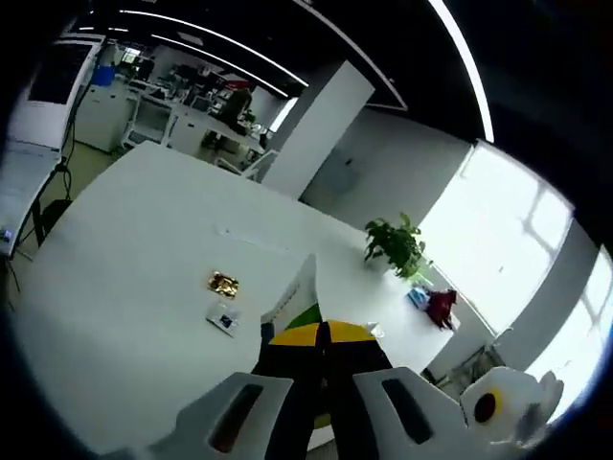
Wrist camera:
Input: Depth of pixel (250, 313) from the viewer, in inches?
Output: roughly 15.6 inches
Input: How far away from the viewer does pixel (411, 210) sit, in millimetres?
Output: roughly 2509 millimetres
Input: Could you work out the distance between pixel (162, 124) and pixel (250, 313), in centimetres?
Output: roughly 186.3 centimetres
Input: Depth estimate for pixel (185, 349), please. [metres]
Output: roughly 0.240 metres
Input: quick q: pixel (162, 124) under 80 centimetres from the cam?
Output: no
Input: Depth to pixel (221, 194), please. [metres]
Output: roughly 0.775 metres
